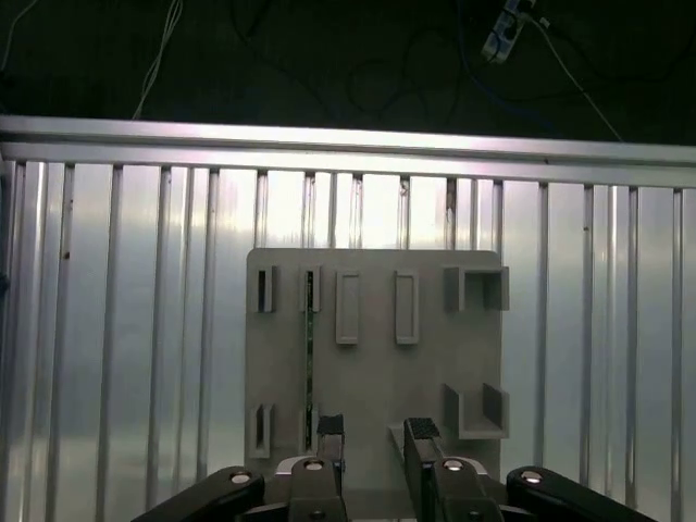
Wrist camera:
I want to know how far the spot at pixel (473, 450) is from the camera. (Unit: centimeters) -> ~34.6 cm
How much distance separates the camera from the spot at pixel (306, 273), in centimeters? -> ~32.9 cm
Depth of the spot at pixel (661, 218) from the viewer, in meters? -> ~0.368 m
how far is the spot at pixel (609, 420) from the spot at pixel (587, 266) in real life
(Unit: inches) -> ~5.1 in
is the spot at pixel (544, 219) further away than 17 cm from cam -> Yes
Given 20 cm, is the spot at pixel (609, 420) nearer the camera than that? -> No
